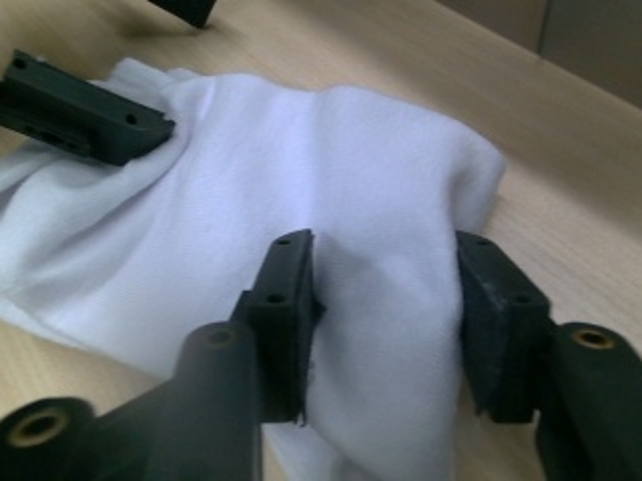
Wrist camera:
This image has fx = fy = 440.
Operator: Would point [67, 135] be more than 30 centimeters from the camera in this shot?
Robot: no
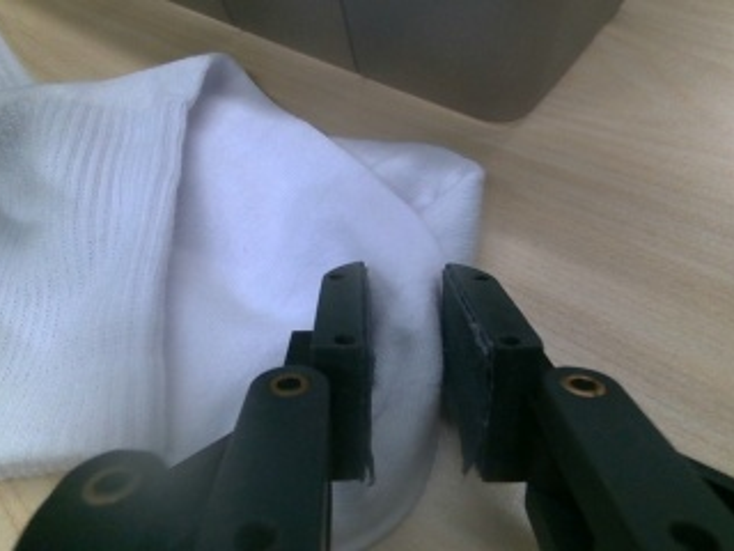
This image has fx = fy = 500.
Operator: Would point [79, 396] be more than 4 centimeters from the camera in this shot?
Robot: yes
